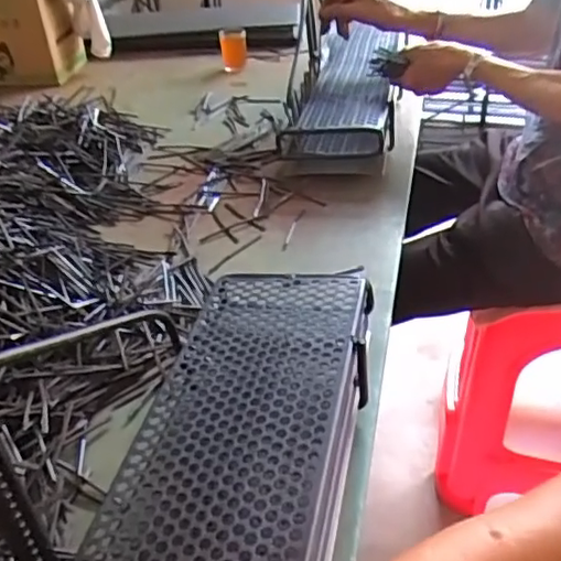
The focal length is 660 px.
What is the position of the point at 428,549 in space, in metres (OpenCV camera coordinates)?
(0.063, 0.115, 0.287)

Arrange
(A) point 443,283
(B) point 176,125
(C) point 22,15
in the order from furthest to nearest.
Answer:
(C) point 22,15 → (B) point 176,125 → (A) point 443,283

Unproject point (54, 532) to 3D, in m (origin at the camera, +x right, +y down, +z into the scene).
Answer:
(-0.171, 0.191, 0.507)

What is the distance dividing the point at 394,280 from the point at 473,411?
0.43m

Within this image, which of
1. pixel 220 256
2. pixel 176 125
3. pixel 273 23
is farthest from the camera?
pixel 273 23

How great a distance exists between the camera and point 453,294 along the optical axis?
0.91 metres

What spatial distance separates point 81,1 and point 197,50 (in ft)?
0.88

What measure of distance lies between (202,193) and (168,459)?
1.831ft

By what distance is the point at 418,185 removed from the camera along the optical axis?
1.18 metres

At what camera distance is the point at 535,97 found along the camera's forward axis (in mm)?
811

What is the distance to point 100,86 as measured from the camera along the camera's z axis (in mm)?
1445

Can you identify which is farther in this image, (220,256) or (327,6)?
(327,6)

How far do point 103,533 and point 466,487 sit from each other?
87.1 centimetres

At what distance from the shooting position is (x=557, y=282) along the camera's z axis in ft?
2.87

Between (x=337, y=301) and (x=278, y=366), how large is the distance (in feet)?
0.31

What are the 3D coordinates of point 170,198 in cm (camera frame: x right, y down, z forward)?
(-15.9, -11.8, 95.5)

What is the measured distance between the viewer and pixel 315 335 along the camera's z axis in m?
0.54

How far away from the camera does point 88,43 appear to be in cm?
151.5

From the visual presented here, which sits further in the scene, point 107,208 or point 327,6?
point 327,6

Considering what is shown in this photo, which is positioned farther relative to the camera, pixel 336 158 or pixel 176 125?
pixel 176 125

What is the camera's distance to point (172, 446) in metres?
0.46

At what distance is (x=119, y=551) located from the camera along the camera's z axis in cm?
40.2

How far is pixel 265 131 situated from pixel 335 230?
38.5 centimetres
